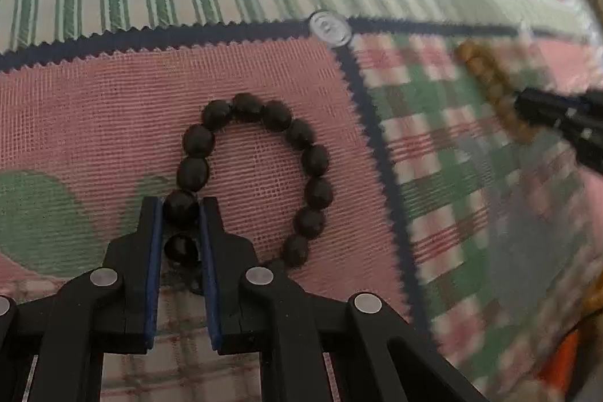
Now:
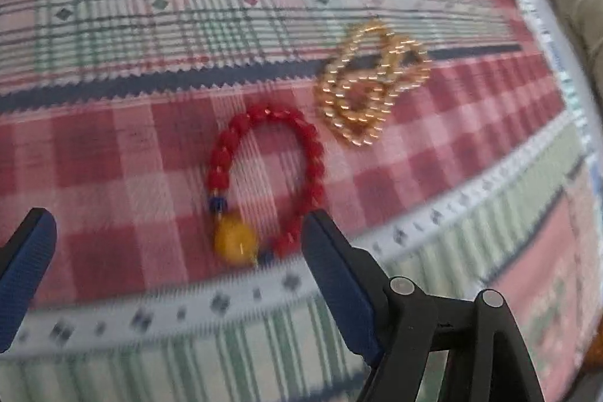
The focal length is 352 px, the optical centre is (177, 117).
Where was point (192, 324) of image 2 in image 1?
out of view
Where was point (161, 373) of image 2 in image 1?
out of view
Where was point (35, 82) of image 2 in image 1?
out of view
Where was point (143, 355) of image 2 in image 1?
out of view
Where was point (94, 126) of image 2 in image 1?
out of view
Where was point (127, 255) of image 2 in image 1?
out of view
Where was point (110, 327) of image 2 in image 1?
out of view
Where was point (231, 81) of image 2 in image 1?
out of view
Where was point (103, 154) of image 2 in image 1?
out of view
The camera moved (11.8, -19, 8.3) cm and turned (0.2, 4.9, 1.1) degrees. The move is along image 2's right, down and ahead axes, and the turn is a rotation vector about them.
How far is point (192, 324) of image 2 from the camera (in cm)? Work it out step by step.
Match in image 1: out of view, so can't triangulate
Depth by eye ≈ 12.2 cm
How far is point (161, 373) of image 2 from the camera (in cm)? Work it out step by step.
Match in image 1: out of view, so can't triangulate
Depth by eye ≈ 11.2 cm
